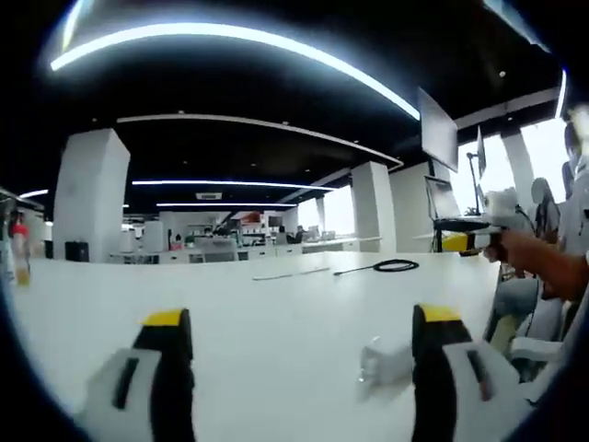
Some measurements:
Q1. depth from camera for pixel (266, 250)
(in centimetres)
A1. ~268.3 cm

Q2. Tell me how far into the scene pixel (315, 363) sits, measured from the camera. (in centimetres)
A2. ~15.7 cm

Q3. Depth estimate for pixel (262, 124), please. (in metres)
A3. ~2.844 m

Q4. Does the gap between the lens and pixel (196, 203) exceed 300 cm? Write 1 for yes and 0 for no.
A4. 1

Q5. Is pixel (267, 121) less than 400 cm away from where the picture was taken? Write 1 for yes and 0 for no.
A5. 1

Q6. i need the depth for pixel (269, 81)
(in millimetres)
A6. ~2107 mm

